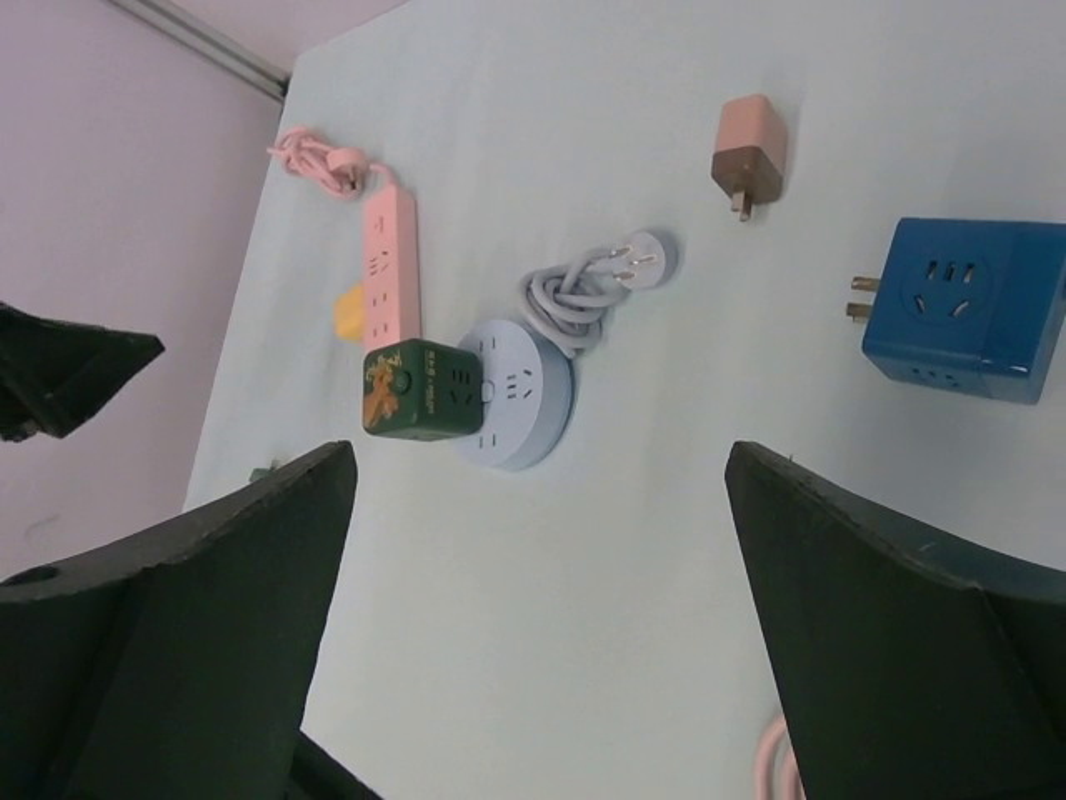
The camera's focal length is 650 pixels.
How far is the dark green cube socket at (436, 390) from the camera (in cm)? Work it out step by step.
Actual size ≈ 7.8 cm
Endpoints: (363, 390), (480, 390)
Apparent size = 480 − 363 = 117 px
Distance from the camera = focal length × actual size ÷ apparent size = 650 × 7.8 ÷ 117 = 43.3 cm
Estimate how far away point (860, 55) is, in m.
0.356
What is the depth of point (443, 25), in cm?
63.7
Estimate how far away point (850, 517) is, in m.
0.097
